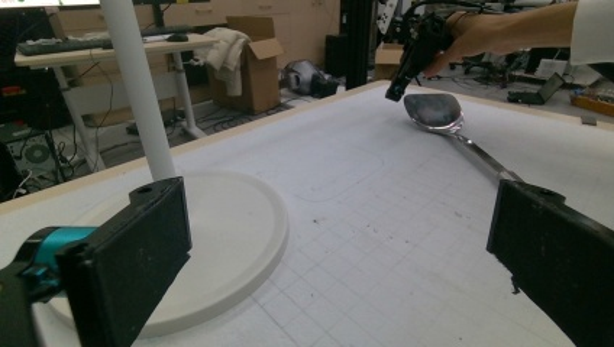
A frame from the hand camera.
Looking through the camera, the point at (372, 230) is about 0.30 m away.
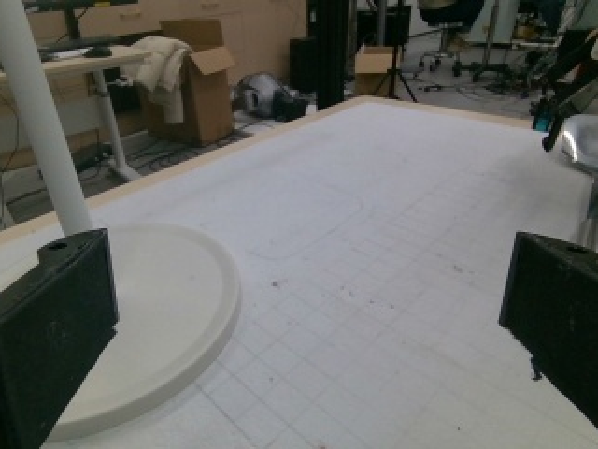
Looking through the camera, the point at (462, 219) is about 0.39 m away.
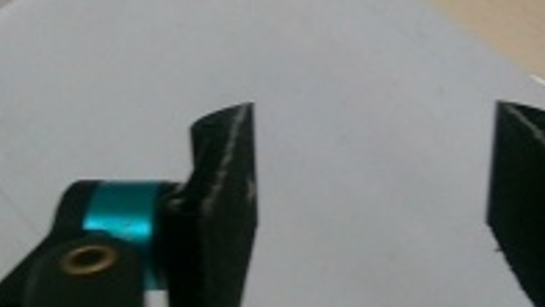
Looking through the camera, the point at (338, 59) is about 0.32 m away.
